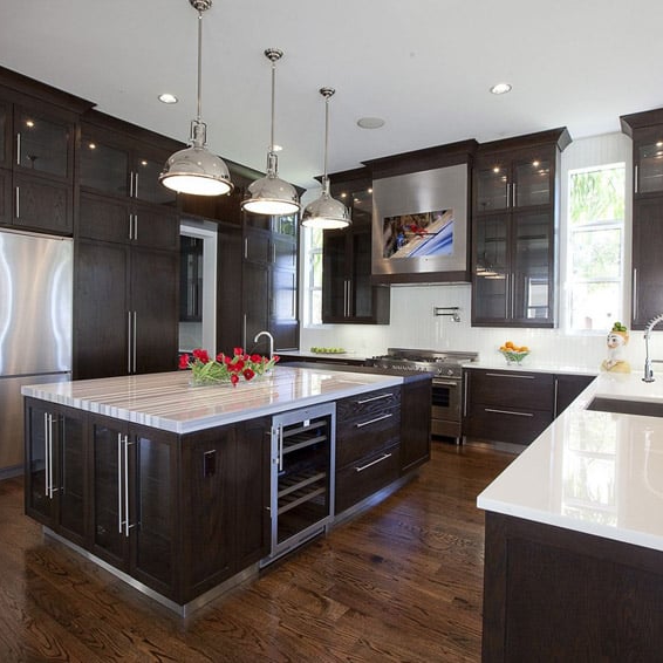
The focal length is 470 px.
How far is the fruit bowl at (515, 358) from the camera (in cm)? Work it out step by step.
Edge pixels: (502, 353), (529, 354)
True size ≈ 28.2 cm
Apparent size = sqrt((529 - 502)^2 + (354 - 353)^2) = 27 px
Depth = focal length * true size / apparent size = 470 * 28.2 / 27 = 490.9 cm
